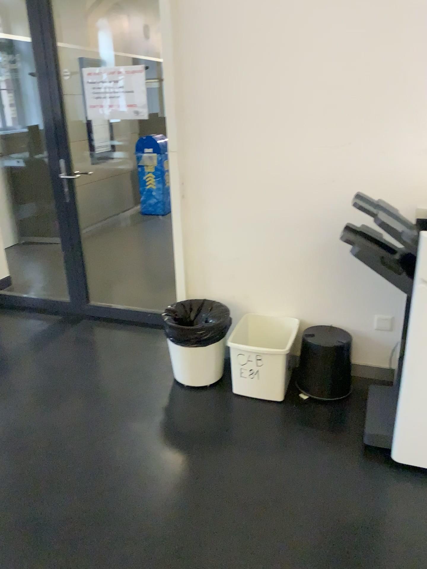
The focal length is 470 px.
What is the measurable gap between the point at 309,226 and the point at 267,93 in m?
0.70

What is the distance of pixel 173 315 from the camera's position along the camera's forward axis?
8.75 ft

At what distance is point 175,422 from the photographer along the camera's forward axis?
233 centimetres

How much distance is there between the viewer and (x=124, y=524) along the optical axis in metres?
1.76

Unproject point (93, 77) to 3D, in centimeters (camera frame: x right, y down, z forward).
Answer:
(-73, -124, 292)

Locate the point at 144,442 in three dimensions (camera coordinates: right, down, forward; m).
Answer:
(-0.31, 0.76, 2.19)

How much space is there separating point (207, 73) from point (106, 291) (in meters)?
2.17

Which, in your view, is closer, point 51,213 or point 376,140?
point 376,140

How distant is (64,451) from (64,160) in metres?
1.93

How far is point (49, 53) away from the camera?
294cm

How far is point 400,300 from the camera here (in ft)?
7.90

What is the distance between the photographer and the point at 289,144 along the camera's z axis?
2365mm

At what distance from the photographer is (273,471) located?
1.99 meters

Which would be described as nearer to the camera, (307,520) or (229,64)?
(307,520)

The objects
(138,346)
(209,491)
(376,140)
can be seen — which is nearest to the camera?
(209,491)

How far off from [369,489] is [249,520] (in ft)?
1.67

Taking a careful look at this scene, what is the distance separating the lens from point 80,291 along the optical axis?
3.45 metres

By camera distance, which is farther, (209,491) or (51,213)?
(51,213)

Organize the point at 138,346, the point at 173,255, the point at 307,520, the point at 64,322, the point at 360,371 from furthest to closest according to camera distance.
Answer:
the point at 64,322 → the point at 138,346 → the point at 173,255 → the point at 360,371 → the point at 307,520

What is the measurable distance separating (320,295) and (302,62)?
3.87 ft

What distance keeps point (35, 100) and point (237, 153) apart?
1.51 meters

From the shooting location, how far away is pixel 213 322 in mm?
2568

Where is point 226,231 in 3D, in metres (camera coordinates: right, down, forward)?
(0.08, -0.26, 2.63)
